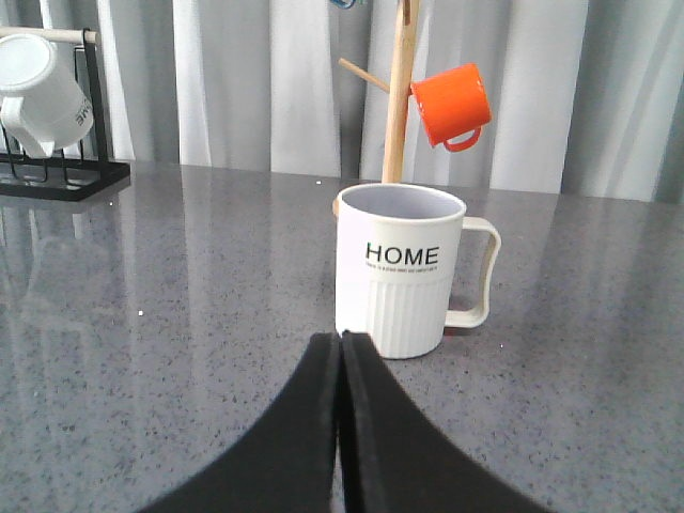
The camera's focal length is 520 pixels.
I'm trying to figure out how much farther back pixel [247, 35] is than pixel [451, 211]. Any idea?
14.8 inches
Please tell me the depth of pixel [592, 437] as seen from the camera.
11.3 inches
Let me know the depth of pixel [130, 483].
9.6 inches
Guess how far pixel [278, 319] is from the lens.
15.1 inches
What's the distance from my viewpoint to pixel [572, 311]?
16.5 inches
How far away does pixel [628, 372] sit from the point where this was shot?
13.6 inches
